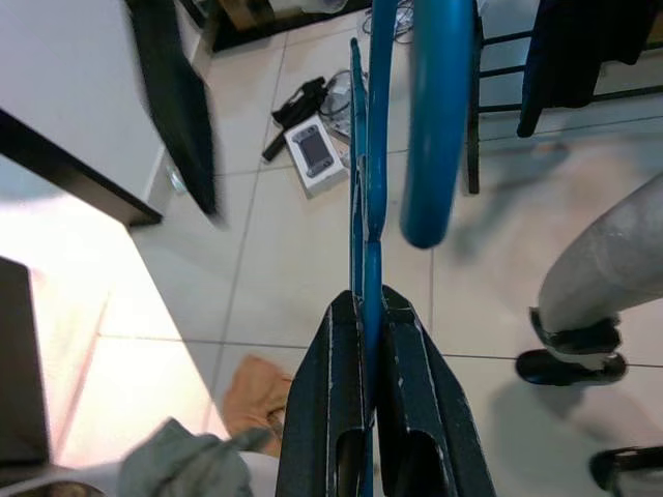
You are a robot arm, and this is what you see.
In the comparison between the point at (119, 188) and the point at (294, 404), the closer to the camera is the point at (294, 404).
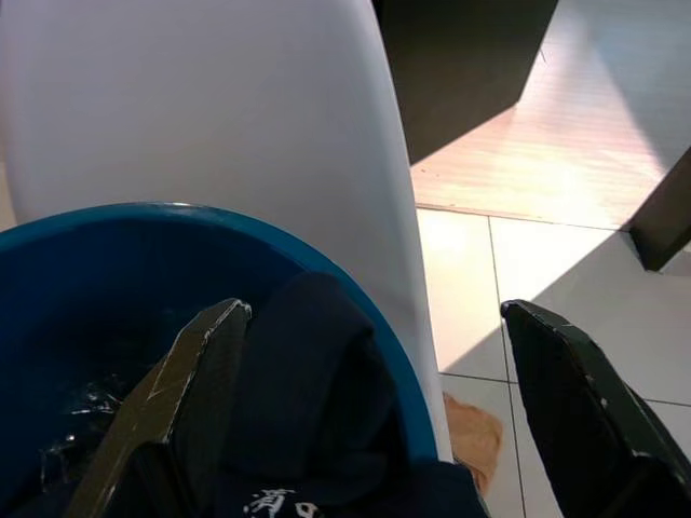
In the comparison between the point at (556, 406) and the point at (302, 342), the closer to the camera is the point at (556, 406).
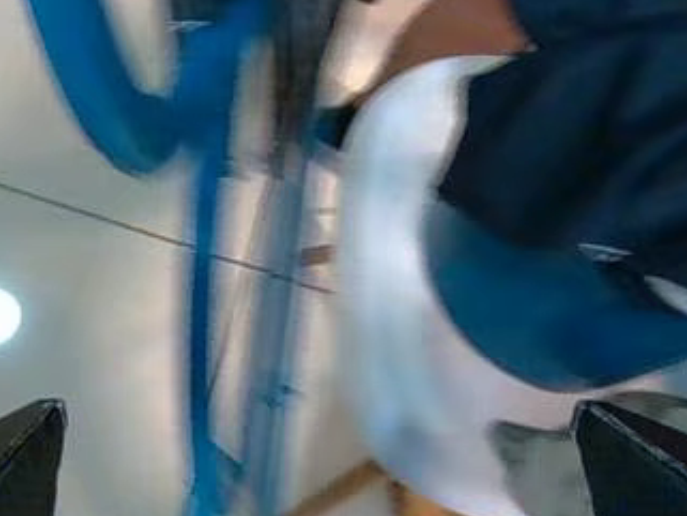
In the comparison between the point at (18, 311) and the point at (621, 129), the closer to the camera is the point at (621, 129).
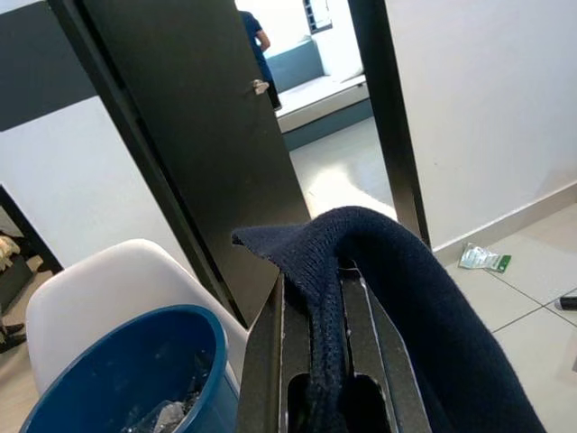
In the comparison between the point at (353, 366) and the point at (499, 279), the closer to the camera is the point at (353, 366).
